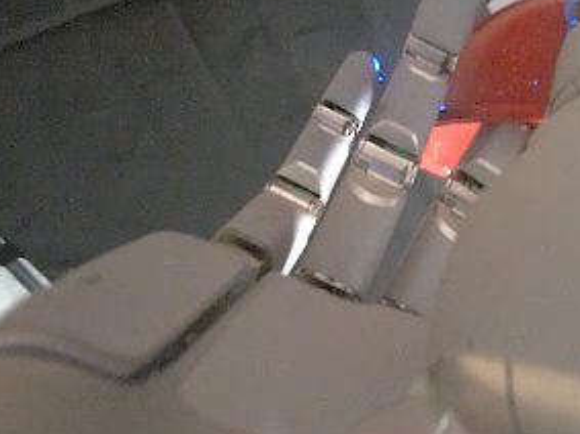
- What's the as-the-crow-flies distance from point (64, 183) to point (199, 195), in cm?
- Approx. 16.7 cm.
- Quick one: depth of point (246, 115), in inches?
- Approx. 24.9 in.
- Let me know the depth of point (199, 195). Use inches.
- Approx. 27.7 in.
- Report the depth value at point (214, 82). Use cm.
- Approx. 61.9 cm.
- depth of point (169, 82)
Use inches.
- Approx. 24.8 in.
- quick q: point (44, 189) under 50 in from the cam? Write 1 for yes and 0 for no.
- 1
